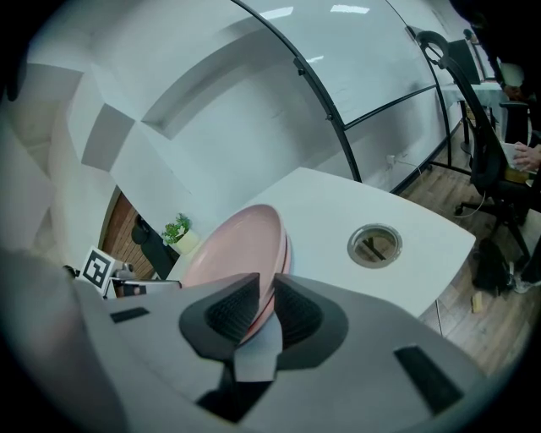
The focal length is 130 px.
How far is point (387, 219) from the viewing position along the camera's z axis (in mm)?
139

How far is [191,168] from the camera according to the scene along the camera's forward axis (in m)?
0.699

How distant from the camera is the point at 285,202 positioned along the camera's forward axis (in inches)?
14.65

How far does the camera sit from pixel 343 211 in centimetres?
20.5

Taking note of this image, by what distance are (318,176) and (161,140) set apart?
32.31 inches

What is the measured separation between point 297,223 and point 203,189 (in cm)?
71.8

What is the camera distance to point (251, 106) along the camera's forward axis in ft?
1.936

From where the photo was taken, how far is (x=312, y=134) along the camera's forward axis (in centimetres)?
67.5

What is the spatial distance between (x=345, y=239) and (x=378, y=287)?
0.079 m

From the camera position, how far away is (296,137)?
2.230 ft

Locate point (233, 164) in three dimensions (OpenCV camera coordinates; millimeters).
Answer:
(-217, -289, 718)

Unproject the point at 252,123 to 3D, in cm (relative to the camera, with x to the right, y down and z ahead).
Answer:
(-10.0, -50.2, 63.2)

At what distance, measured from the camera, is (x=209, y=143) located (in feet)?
2.138

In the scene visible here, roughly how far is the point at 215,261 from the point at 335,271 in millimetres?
225

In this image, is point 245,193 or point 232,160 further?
point 245,193

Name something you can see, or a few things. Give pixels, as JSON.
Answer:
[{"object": "office chair", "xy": [495, 161]}, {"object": "pink plate", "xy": [232, 249]}]

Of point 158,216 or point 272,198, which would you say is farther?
point 158,216

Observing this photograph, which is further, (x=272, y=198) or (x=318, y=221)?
(x=272, y=198)
